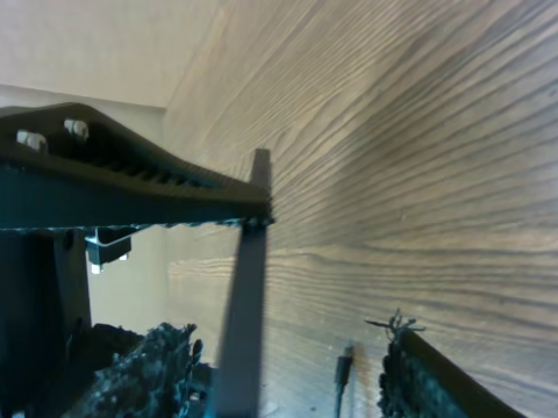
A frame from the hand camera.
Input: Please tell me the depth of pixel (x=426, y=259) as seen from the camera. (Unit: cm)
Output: approx. 22.3 cm
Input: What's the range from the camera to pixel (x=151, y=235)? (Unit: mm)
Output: approx. 963 mm
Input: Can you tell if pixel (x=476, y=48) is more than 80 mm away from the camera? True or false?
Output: true
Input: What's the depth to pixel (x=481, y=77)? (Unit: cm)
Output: approx. 19.1 cm
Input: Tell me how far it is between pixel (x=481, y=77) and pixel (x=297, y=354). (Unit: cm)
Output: approx. 28.3 cm
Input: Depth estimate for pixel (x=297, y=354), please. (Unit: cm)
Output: approx. 36.1 cm
